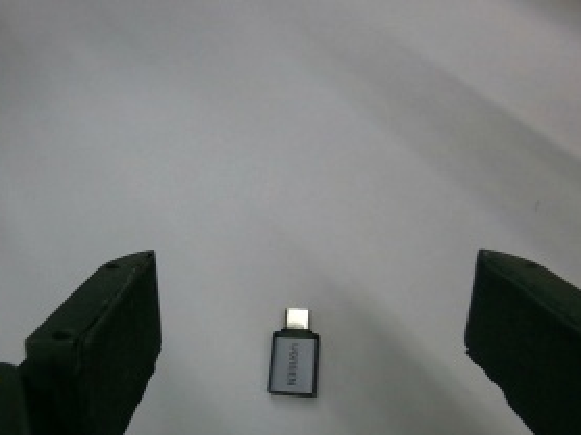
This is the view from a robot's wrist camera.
Measured from the camera, the small grey USB adapter is 139mm away.
The estimated length of the small grey USB adapter is 26mm.
The small grey USB adapter is approximately 14mm in width.
